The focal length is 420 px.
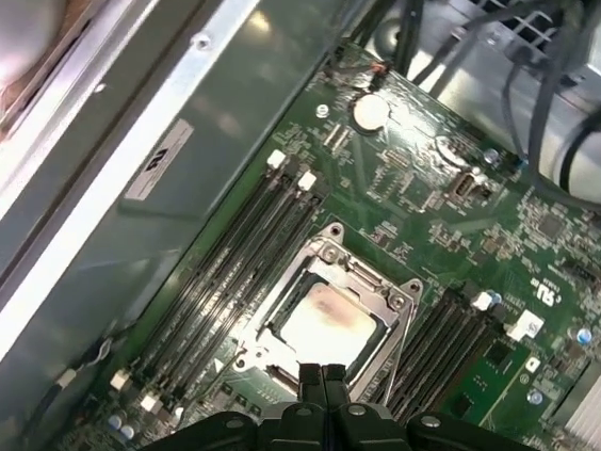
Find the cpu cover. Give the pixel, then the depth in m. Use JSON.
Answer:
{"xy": [361, 275], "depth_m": 0.238}

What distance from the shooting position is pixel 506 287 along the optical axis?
24.4cm

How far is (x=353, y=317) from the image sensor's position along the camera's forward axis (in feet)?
0.773

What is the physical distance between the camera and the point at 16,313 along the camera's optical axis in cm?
9.6

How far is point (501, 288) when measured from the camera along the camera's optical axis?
24.4 cm

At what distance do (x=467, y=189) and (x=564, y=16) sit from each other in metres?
0.091

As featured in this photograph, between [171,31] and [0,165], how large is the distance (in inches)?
9.45

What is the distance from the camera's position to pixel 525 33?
24.4 centimetres

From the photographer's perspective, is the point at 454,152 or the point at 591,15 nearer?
the point at 591,15

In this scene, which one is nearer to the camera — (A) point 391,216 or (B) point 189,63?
(B) point 189,63

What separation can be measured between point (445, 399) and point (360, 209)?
0.117 meters

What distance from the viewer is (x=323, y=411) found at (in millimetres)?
114

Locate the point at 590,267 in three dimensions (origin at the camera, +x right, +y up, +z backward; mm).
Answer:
(167, -24, -243)

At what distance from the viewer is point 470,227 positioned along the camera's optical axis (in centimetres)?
24.4

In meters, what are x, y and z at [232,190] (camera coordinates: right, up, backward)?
(-0.039, 0.020, -0.244)

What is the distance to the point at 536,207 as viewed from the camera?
244 mm

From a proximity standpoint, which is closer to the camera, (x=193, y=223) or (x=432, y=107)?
(x=193, y=223)

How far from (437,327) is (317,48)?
0.553ft
